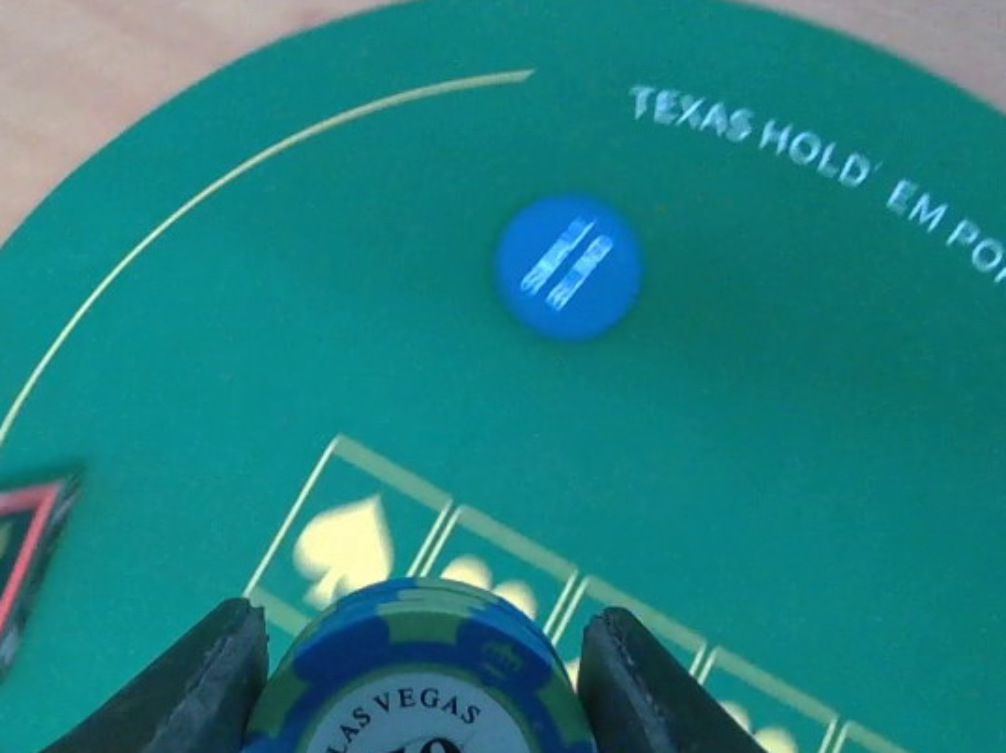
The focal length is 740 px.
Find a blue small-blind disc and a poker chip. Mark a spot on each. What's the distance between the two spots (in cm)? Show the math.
Blue small-blind disc: pixel (571, 266), depth ≈ 24.1 cm
Poker chip: pixel (388, 718), depth ≈ 7.7 cm
Offset across the image ≈ 9.1 cm
Depth offset = 24.1 − 7.7 = 16.4 cm
Straight-line distance = √(offset across the image² + depth offset²) = √(9.1² + 16.4²) = 18.8 cm
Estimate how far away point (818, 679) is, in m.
0.224
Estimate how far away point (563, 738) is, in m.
0.078
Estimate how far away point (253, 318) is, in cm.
24.0
